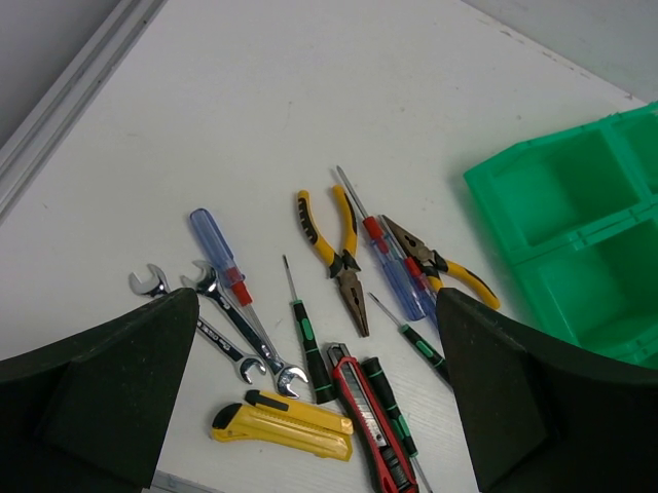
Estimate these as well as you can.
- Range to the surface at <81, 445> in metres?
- 0.081 m
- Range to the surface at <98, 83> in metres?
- 0.431 m
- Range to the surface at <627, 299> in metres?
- 0.496 m
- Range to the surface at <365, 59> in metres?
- 0.511 m
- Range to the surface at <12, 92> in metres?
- 0.458 m
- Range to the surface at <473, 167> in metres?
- 0.462 m
